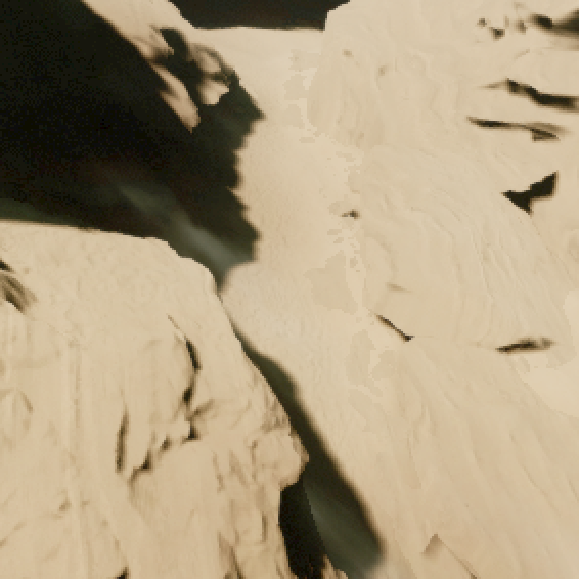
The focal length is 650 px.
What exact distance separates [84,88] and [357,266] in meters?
15.5

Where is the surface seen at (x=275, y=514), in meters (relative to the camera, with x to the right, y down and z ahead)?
(-0.24, 6.21, 19.40)

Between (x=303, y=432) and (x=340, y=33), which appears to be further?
(x=340, y=33)

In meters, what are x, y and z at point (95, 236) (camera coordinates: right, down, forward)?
(-6.67, -2.02, 24.17)

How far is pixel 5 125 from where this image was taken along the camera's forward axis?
31795mm

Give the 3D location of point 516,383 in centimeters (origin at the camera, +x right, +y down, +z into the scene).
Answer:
(1002, 404, 2807)

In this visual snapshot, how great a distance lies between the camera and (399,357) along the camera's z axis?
29470 mm

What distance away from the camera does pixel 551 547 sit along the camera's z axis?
24.1 meters

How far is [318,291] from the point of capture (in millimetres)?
32714

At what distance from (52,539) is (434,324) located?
18.8 meters

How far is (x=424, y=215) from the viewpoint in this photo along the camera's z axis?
3132cm

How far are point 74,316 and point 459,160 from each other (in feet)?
78.0

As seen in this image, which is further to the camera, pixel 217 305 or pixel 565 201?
pixel 565 201

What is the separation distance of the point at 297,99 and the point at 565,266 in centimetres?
2367

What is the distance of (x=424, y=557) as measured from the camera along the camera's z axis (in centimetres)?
2621

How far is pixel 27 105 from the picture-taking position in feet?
102

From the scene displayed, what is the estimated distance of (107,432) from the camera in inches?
681

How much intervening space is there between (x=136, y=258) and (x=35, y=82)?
12650 mm

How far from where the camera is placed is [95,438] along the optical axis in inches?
674

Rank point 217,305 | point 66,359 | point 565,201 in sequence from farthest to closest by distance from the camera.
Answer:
point 565,201, point 217,305, point 66,359

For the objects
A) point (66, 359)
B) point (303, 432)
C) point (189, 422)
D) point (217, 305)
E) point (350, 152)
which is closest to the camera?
point (66, 359)

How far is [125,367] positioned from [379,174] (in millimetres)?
21343
